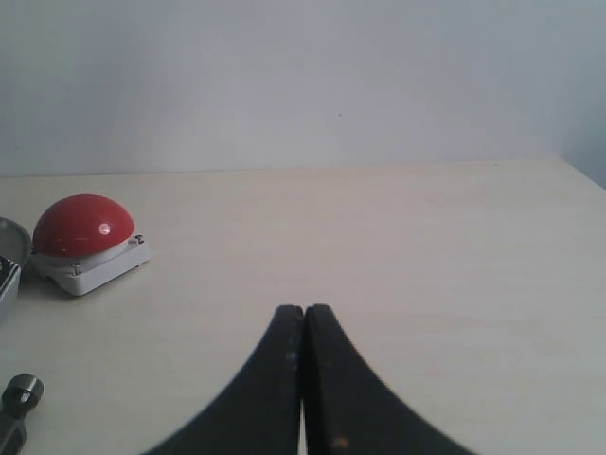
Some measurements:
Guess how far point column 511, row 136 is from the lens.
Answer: From where the picture was taken, point column 511, row 136 is about 69.4 cm away.
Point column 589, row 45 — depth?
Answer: The distance between the camera and point column 589, row 45 comes out to 62.9 cm.
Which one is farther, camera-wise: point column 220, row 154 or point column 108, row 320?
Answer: Ranking point column 220, row 154 and point column 108, row 320 by depth, the farther comes out as point column 220, row 154.
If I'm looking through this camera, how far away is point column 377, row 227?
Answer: The camera is separated from point column 377, row 227 by 54.7 cm.
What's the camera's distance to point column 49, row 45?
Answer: From the lens, point column 49, row 45 is about 59.8 cm away.
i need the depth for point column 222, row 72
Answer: The camera is separated from point column 222, row 72 by 62.4 cm.
